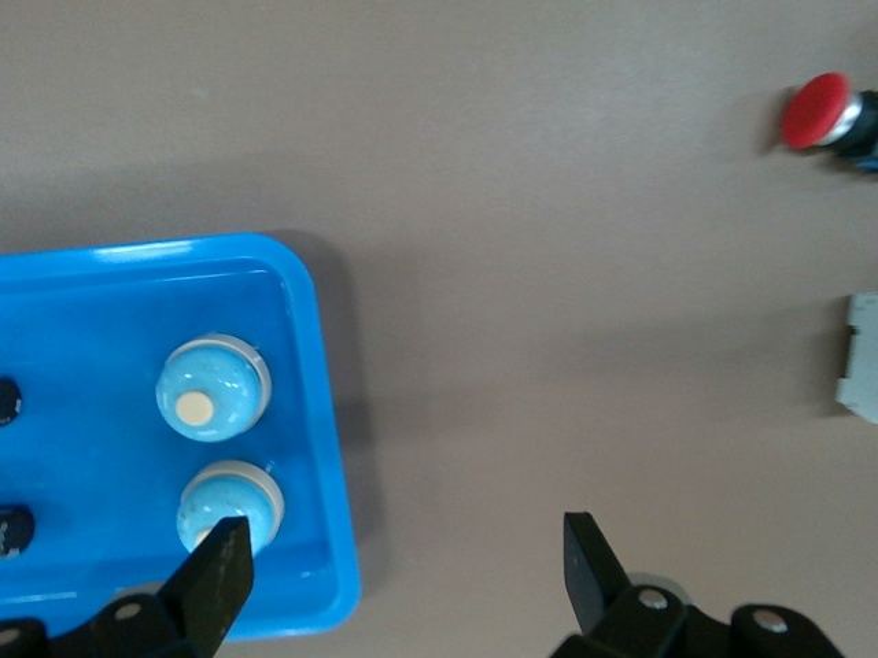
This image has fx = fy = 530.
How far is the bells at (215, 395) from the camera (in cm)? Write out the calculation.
Actual size ≈ 6.2 cm
Edges: (193, 340), (233, 436)
Size in pixels = sqrt((233 - 193)^2 + (436 - 340)^2) = 104 px
Depth = focal length * actual size / size in pixels = 530 * 6.2 / 104 = 31.6 cm
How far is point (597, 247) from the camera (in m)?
0.319
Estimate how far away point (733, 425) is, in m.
0.350
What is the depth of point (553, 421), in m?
0.347
